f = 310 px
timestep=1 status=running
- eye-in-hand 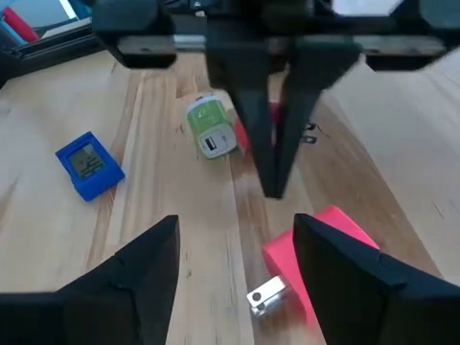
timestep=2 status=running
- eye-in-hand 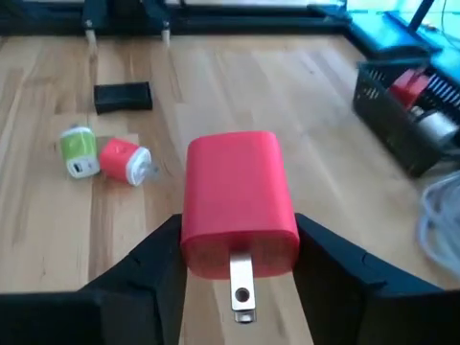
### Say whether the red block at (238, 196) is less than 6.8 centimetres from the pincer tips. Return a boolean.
true

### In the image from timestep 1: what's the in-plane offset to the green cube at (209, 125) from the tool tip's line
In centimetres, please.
1.3 centimetres left / 1.2 centimetres up

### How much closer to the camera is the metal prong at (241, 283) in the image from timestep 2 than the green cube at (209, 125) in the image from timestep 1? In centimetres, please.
13.2 centimetres

